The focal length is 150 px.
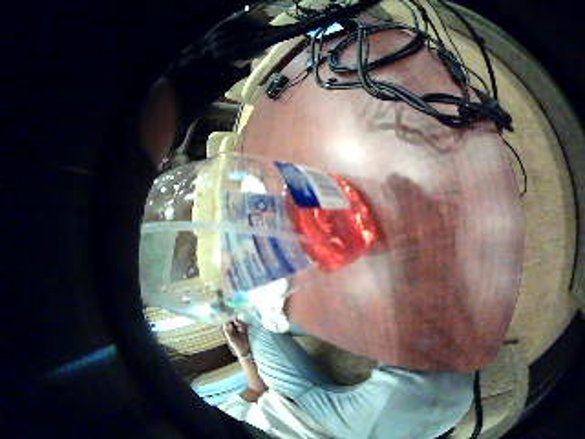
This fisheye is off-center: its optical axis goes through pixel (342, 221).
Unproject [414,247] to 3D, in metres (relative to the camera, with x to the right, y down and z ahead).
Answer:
(0.073, 0.027, 0.142)

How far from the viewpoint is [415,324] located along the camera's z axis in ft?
0.451

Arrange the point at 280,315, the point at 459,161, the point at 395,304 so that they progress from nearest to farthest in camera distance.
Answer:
the point at 459,161
the point at 395,304
the point at 280,315

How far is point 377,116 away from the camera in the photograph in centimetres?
15.2

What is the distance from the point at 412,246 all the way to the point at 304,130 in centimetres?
24.6

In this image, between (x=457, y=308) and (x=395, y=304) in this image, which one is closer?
(x=457, y=308)

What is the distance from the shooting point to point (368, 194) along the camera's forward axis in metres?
0.168

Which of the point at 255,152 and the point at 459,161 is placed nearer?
the point at 459,161

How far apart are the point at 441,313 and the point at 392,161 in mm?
178

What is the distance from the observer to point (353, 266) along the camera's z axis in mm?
185

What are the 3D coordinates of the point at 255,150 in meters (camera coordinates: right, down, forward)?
(-0.253, -0.202, 0.351)

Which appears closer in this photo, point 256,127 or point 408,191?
point 408,191

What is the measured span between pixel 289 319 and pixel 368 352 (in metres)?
0.204

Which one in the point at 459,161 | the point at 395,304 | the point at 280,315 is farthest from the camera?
the point at 280,315

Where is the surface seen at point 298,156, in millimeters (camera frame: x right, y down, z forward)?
(-76, -111, 235)

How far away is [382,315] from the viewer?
0.534 feet

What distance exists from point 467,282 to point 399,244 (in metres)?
0.087

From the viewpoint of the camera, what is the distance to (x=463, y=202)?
110mm

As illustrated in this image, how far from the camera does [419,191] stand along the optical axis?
0.445 ft

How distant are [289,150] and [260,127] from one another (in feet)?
0.734

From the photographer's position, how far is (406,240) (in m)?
0.146

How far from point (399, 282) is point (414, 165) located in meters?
0.127

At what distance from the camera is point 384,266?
16.1 centimetres
